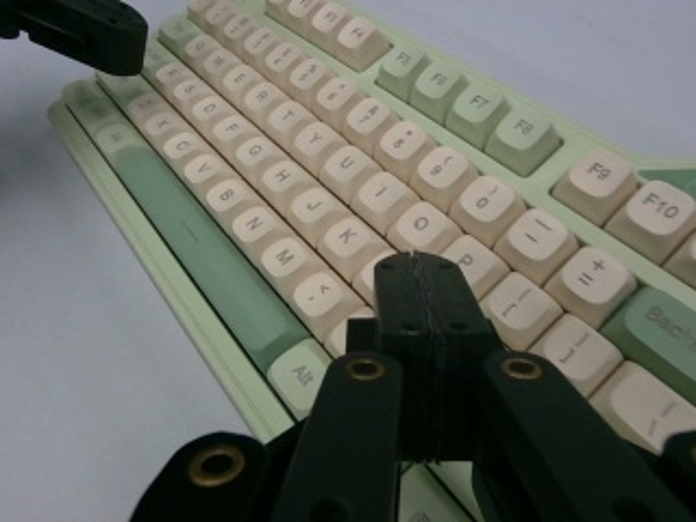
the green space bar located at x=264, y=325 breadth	0.7 in
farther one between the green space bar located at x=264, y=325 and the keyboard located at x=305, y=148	the keyboard
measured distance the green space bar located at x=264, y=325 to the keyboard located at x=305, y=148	2.7 in
